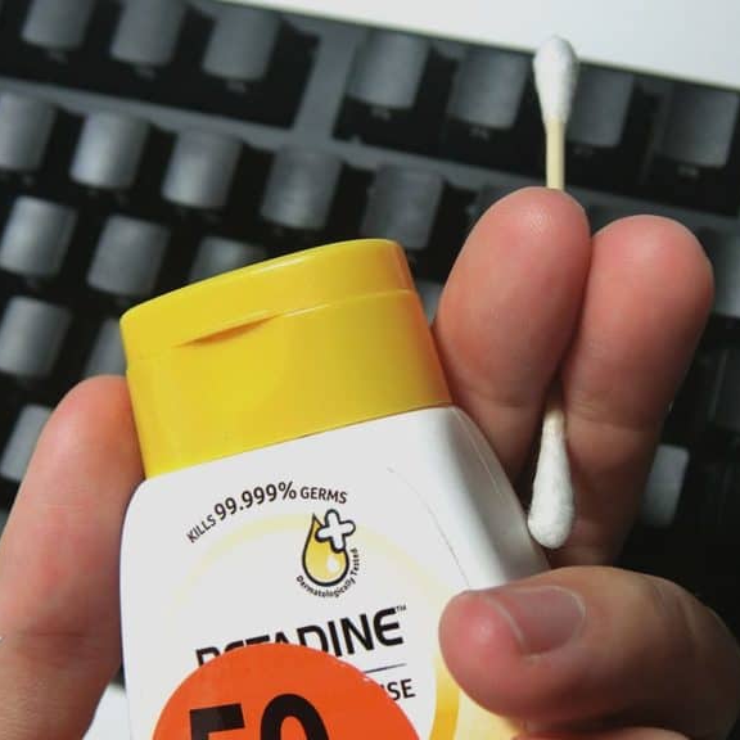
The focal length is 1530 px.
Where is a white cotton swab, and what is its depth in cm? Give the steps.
Pixel: (553, 434)
Endpoints: (553, 545), (556, 40)
Apparent size = √((556 − 553)² + (545 − 40)²) = 505 px
True size ≈ 7.2 cm
Distance = focal length × true size ÷ apparent size = 1530 × 7.2 ÷ 505 = 21.8 cm
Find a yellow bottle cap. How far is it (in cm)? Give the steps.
Pixel: (278, 353)
Endpoints: (132, 392), (422, 314)
Apparent size = √((422 − 132)² + (392 − 314)²) = 300 px
True size ≈ 4.1 cm
Distance = focal length × true size ÷ apparent size = 1530 × 4.1 ÷ 300 = 20.9 cm
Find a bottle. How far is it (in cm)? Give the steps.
Pixel: (306, 509)
Endpoints: (290, 256), (314, 738)
Apparent size = √((314 − 290)² + (738 − 256)²) = 483 px
True size ≈ 6.5 cm
Distance = focal length × true size ÷ apparent size = 1530 × 6.5 ÷ 483 = 20.6 cm
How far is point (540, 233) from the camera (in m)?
0.22
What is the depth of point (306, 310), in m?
0.21
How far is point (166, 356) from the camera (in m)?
0.21
